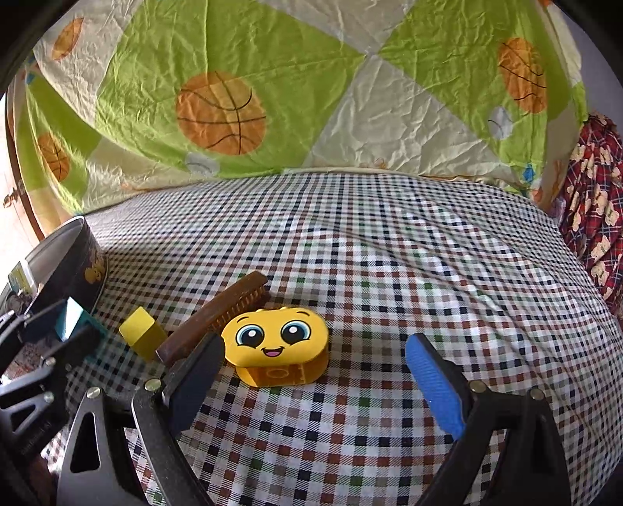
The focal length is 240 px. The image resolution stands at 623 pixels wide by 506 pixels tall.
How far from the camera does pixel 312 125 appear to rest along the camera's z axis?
12.73 inches

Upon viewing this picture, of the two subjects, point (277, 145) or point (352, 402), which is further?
point (277, 145)

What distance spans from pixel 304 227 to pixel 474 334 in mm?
199

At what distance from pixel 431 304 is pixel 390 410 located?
0.09 meters

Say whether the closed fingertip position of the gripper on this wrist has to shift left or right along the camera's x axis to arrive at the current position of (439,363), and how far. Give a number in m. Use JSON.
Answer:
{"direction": "right", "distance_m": 0.049}

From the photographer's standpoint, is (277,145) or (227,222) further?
(277,145)

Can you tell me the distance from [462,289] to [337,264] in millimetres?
117

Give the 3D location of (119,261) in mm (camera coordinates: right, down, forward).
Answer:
(-260, -9, 241)

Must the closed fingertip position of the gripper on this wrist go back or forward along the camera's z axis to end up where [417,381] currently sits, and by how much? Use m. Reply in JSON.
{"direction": "back", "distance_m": 0.037}

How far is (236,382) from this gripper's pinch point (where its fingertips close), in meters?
0.06

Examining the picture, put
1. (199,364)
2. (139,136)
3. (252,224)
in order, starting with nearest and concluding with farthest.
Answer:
(199,364) → (252,224) → (139,136)

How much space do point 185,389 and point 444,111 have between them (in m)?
0.45

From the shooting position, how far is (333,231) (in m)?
0.25

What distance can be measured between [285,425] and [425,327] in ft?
0.39

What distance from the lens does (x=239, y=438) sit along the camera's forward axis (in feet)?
0.35

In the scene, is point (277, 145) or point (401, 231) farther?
point (277, 145)

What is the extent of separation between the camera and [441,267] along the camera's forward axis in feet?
0.68

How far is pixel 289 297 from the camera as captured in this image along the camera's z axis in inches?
7.50

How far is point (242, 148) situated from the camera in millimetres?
349

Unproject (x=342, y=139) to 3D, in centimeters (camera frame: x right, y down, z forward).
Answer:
(4.5, -20.4, 33.9)

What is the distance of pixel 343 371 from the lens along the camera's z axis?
0.460 feet

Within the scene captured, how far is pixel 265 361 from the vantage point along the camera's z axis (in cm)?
11.6

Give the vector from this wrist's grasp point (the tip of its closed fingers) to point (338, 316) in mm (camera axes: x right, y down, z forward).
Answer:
(17, -1, 45)

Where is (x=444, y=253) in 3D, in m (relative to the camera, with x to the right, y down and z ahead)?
(0.135, -0.015, 0.223)

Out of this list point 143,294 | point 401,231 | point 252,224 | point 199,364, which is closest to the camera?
point 199,364

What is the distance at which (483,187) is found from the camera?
0.33 m

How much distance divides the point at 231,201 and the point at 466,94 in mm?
421
